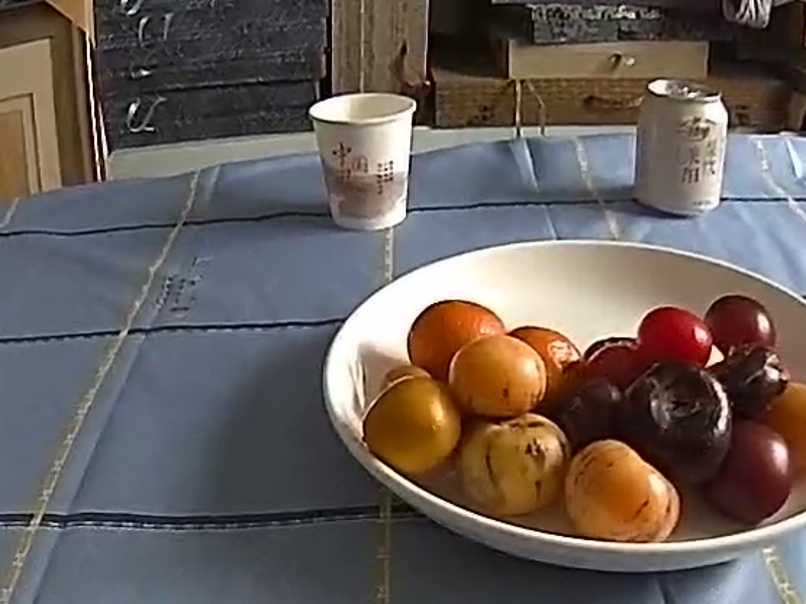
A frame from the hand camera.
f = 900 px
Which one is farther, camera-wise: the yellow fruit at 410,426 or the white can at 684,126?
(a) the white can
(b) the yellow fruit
a
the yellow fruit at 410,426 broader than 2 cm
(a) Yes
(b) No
a
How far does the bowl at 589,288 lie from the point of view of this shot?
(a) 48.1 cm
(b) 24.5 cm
a
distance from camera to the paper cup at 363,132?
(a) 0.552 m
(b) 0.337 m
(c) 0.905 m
a
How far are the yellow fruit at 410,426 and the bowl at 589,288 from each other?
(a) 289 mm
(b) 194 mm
b
